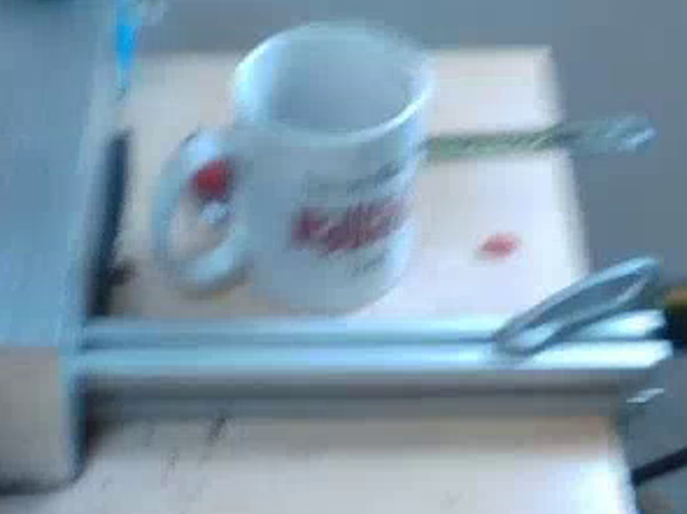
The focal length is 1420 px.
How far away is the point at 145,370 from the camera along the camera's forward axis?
0.580 m

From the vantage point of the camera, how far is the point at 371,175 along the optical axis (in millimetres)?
605

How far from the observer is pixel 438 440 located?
595mm

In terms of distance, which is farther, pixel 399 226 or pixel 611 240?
pixel 611 240

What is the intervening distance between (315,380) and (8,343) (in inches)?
5.32

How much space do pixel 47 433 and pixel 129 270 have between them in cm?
13.7

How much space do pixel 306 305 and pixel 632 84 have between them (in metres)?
0.816

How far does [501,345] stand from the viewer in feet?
1.946

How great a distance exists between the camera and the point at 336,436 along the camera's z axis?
0.595 m

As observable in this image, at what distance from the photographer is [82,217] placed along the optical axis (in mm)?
592

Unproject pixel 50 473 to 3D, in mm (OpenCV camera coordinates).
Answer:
(-119, 87, 564)

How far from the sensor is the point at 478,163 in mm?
739

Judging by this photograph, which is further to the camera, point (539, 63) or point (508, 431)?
point (539, 63)

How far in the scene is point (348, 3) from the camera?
4.328ft

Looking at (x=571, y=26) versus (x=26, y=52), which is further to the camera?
(x=571, y=26)

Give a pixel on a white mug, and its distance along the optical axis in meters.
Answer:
(320, 163), 0.594 meters

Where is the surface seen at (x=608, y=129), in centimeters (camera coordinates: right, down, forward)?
(13.6, -6.5, 76.4)

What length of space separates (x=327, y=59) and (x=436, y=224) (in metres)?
0.100
